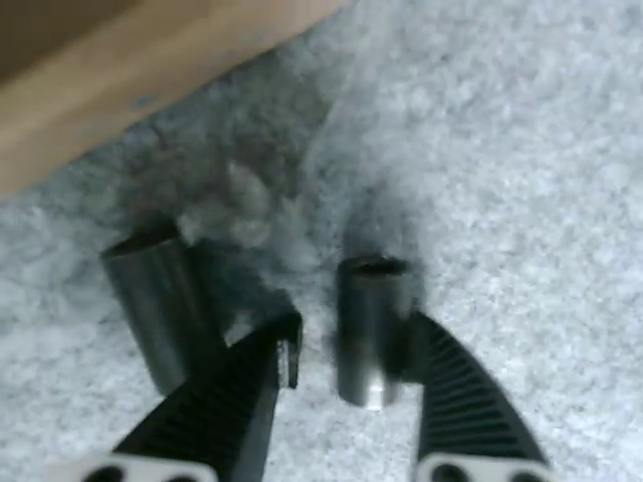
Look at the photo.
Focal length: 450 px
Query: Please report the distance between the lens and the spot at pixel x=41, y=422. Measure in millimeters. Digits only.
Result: 115
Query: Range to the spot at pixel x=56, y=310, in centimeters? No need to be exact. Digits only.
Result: 11
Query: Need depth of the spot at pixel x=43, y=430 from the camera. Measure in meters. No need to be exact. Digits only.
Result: 0.12
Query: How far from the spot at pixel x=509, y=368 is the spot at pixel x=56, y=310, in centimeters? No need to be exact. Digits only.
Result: 12
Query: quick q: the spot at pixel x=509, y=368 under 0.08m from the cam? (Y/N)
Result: N.
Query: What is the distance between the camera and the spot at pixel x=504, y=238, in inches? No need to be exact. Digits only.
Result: 5
